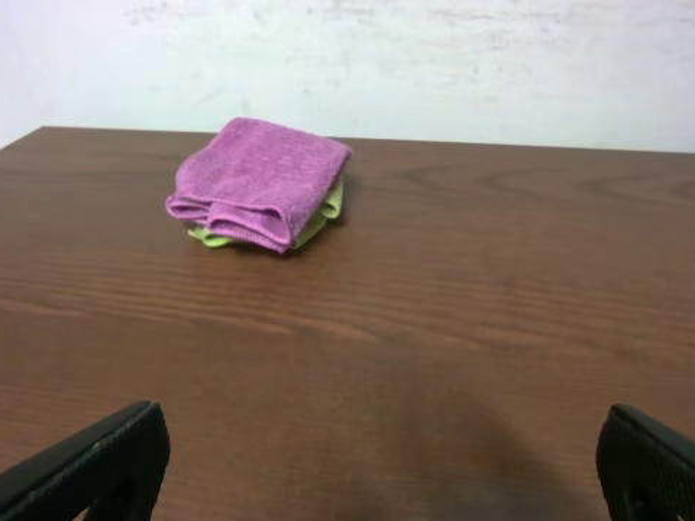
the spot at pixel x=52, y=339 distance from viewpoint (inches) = 13.6
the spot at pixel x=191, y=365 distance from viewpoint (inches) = 12.5
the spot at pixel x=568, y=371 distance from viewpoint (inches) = 11.7
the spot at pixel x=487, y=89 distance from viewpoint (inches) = 22.4
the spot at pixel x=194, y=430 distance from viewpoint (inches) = 11.0
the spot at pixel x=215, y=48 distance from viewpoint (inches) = 23.9
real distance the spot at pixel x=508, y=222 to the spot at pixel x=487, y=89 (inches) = 8.6
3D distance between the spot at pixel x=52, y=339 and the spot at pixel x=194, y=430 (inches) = 5.7
